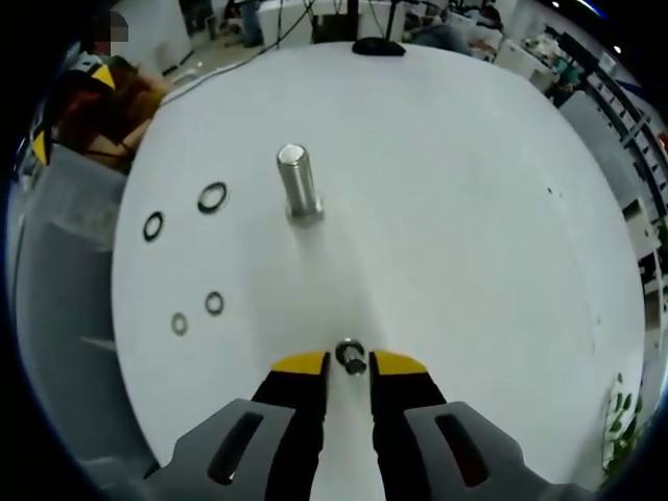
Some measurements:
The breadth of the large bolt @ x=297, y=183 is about 2 cm.
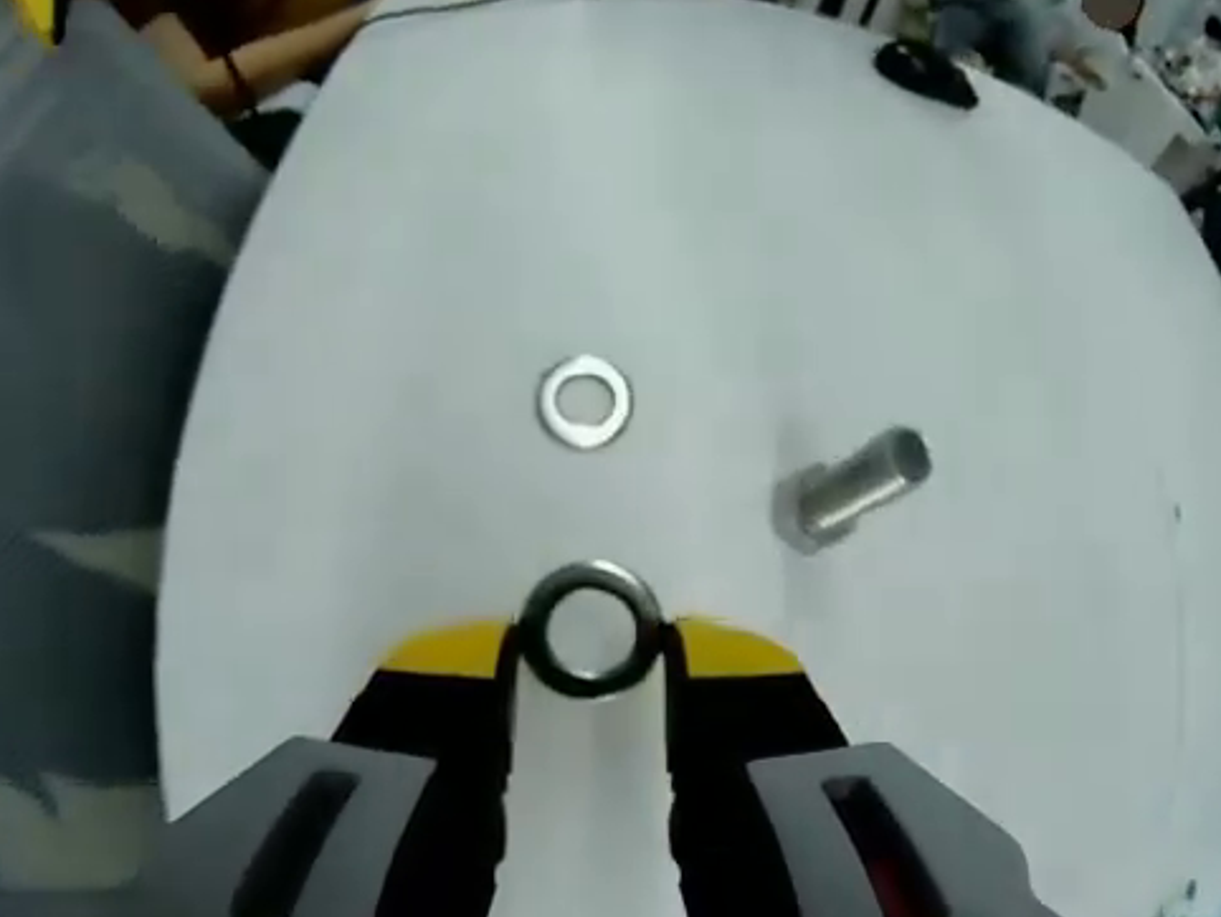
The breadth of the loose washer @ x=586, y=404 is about 3 cm.
